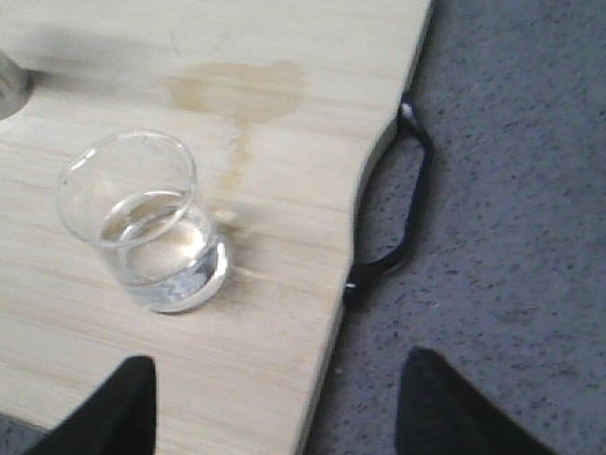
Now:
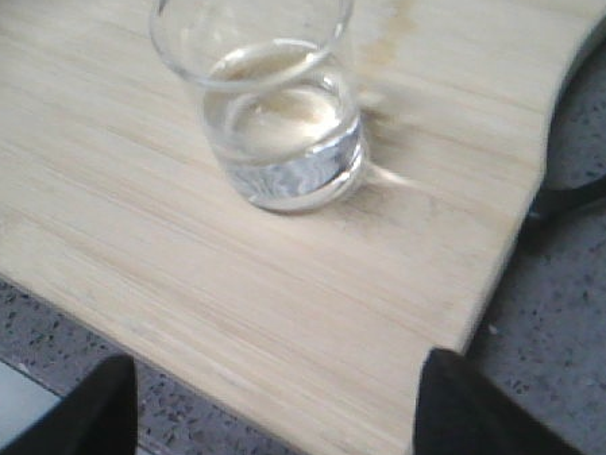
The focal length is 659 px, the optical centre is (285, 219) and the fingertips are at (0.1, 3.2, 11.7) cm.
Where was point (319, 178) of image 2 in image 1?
[195, 285]
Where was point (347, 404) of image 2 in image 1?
[241, 445]
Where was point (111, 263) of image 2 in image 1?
[48, 375]
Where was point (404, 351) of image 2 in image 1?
[275, 400]
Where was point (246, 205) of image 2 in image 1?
[147, 312]
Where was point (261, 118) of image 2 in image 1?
[147, 246]
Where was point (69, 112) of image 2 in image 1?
out of view
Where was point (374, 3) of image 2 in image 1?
[221, 142]
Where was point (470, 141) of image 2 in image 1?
[301, 239]
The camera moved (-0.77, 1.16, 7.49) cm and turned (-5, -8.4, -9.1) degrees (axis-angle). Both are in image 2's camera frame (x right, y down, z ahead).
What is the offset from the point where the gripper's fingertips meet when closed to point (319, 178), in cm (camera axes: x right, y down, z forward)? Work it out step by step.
Match in image 1: (195, 285)
Lens distortion: small
Without the rotation = (195, 285) rotated by (5, 8.4, 9.1) degrees = (287, 220)
Parallax in y = 220 − 178 = 42 px
Pixels from centre = 220 − 219 = 1 px
Depth = (focal length × move down − pixels from centre × move ahead) ÷ parallax = (659 × 1.16 − 1 × 7.49) ÷ 42 = (764.44 − 7.49) ÷ 42 = 756.95 ÷ 42 = 18.0 cm
Right of the camera = (x − centre x) × depth ÷ focal length = (319 − 285) × 18.0 ÷ 659 = 0.9 cm
Down from the camera = (y − centre y) × depth ÷ focal length = (178 − 219) × 18.0 ÷ 659 = -1.1 cm
Offset = (right, down, depth) − fingertips = (0.9, -1.1, 18.0) − (0.1, 3.2, 11.7) = (0.8, -4.3, 6.3) cm
Is that point where the fingertips would close? no
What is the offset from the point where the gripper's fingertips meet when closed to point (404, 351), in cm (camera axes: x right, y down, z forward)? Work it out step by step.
Match in image 1: (275, 400)
Lens distortion: small
Without the rotation = (275, 400) rotated by (5, 8.4, 9.1) degrees = (347, 344)
Parallax in x = 347 − 404 = -57 px
Pixels from centre = 347 − 285 = 62 px
Depth = (focal length × move right − pixels from centre × move ahead) ÷ parallax = (659 × (-0.77) − 62 × 7.49) ÷ (-57) = (-507.43 − 464.38) ÷ (-57) = -971.81 ÷ (-57) = 17.0 cm
Right of the camera = (x − centre x) × depth ÷ focal length = (404 − 285) × 17.0 ÷ 659 = 3.1 cm
Down from the camera = (y − centre y) × depth ÷ focal length = (351 − 219) × 17.0 ÷ 659 = 3.4 cm
Offset = (right, down, depth) − fingertips = (3.1, 3.4, 17.0) − (0.1, 3.2, 11.7) = (3.0, 0.2, 5.3) cm
Is that point where the fingertips would close? no
